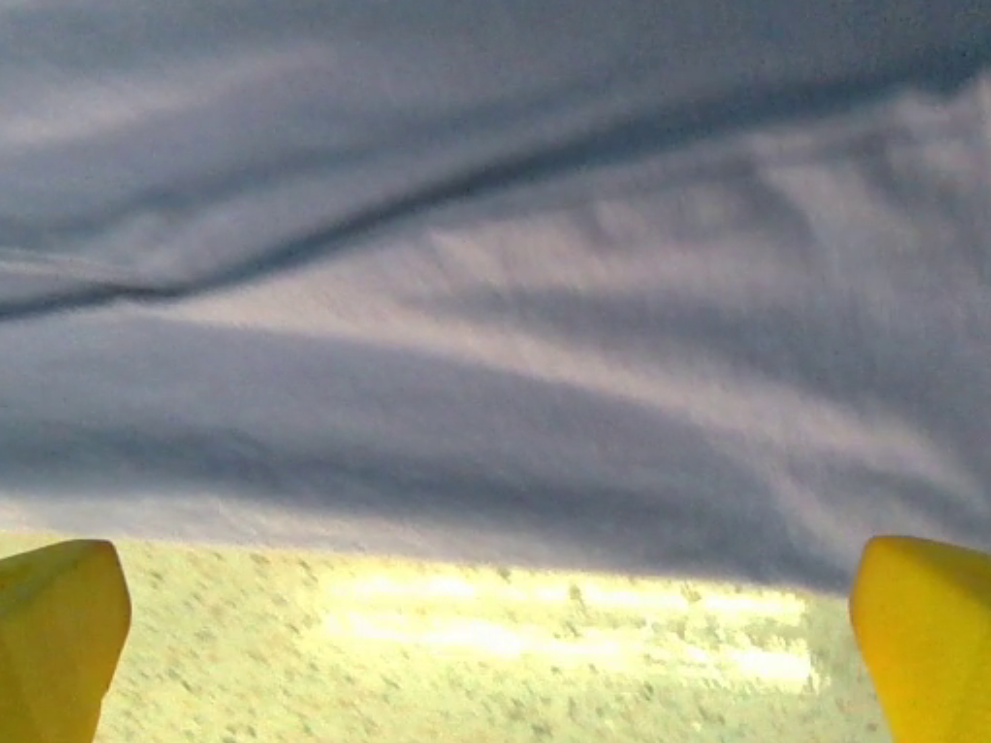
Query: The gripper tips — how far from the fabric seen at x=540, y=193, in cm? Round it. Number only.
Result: 9
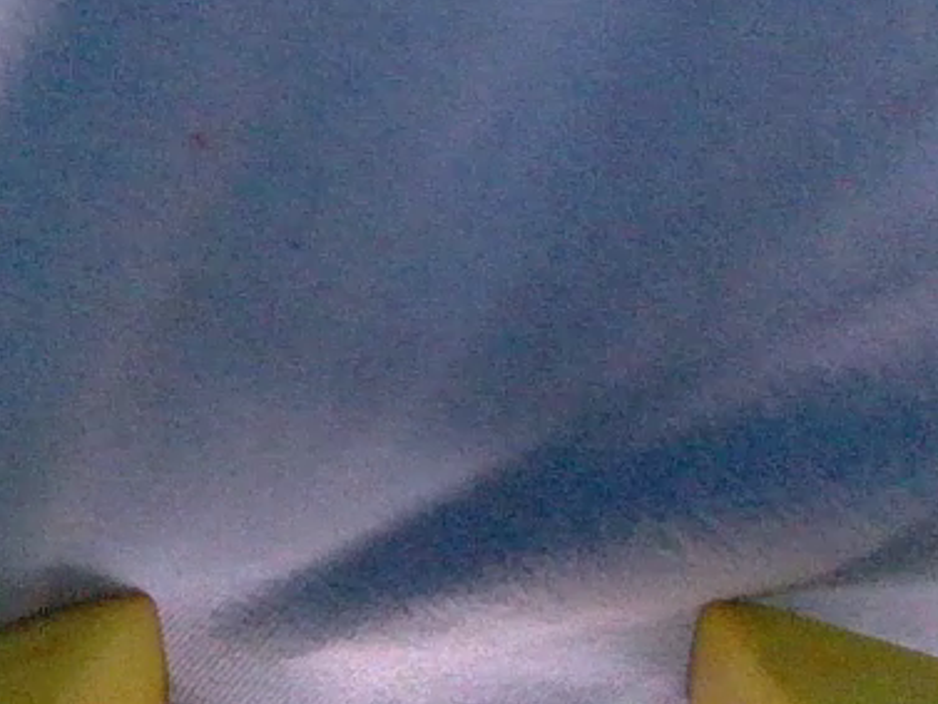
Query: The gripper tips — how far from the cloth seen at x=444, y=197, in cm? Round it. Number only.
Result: 4
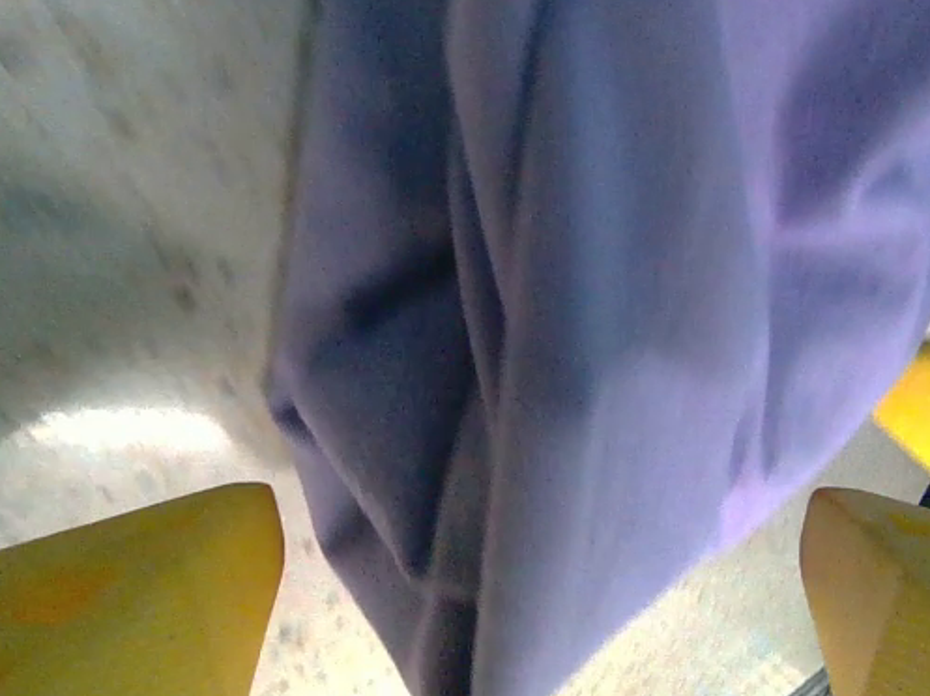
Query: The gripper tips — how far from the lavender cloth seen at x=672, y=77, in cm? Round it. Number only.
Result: 6
